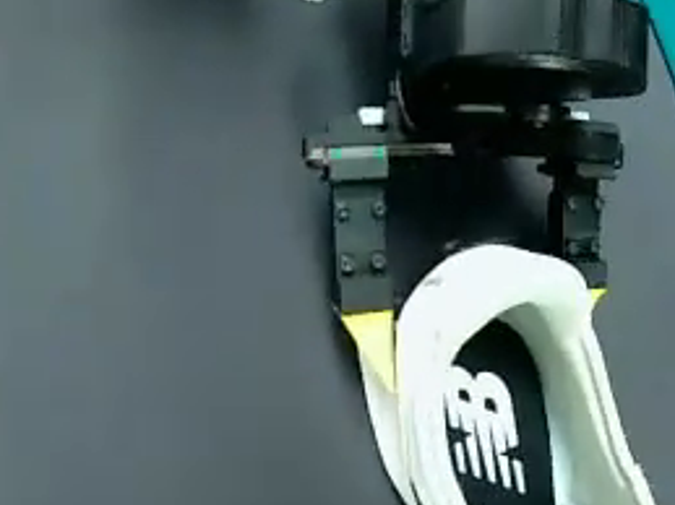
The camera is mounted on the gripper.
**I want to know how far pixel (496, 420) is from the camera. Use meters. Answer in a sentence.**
Pixel (496, 420) appears at a camera distance of 0.217m.

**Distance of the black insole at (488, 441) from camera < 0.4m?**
yes

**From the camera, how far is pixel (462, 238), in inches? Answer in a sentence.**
Measured from the camera, pixel (462, 238) is 10.8in away.

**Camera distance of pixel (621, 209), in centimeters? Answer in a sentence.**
Pixel (621, 209) is at a depth of 28.3cm.

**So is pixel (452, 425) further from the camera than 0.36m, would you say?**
no

